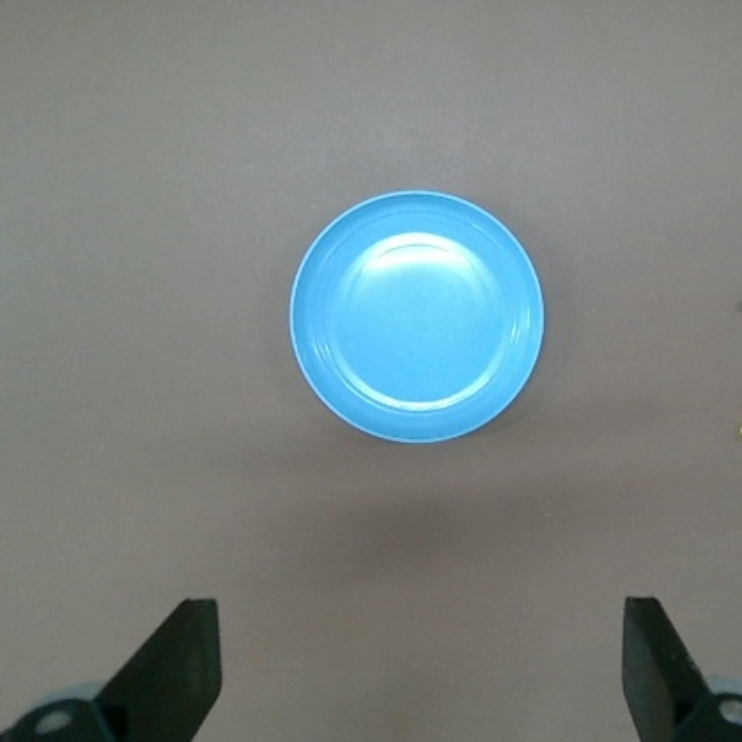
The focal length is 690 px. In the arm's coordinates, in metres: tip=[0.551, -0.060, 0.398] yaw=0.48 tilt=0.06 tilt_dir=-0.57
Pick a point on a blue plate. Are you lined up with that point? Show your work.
Blue plate: pixel (415, 296)
Going straight down, the gripper lands at: (438, 361)
Offset right in the image ≈ -0.017 m
Offset up in the image ≈ 0.053 m
Image right, in the arm's axes = (cos(yaw), sin(yaw)) = (cos(0.48), sin(0.48)) = (0.887, 0.462)
Image up, in the arm's axes = (-sin(yaw), cos(yaw)) = (-0.462, 0.887)
Move = offset right × image right + offset up × image up = -0.017 × (0.887, 0.462) + 0.053 × (-0.462, 0.887) = (-0.040, 0.039) m
New position = tip + move = (0.551, -0.060) + (-0.040, 0.039) = (0.511, -0.021) m
Length of the move = √((-0.040)² + 0.039²) = 0.056 m
Lined up (within 0.02 m)? 0.056 ≥ 0.02, so no
